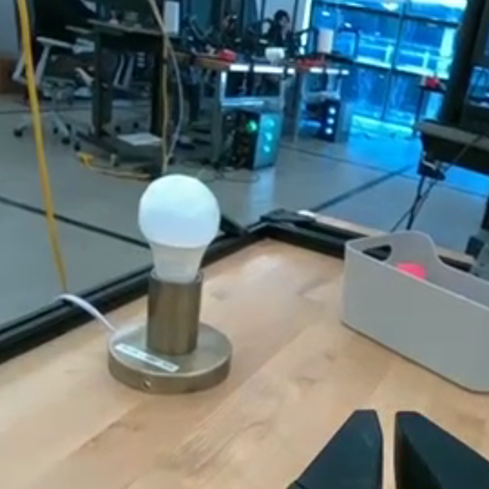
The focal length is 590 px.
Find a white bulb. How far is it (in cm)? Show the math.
Location: (178, 216)
Edge pixels: (179, 174), (179, 281)
Size in pixels = 281 - 174 = 107 px
Actual size ~ 7.7 cm
Distance from the camera = focal length * actual size / size in pixels = 590 * 7.7 / 107 = 42.5 cm
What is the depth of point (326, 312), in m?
0.632
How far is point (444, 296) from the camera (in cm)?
51.1
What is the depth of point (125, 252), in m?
2.946
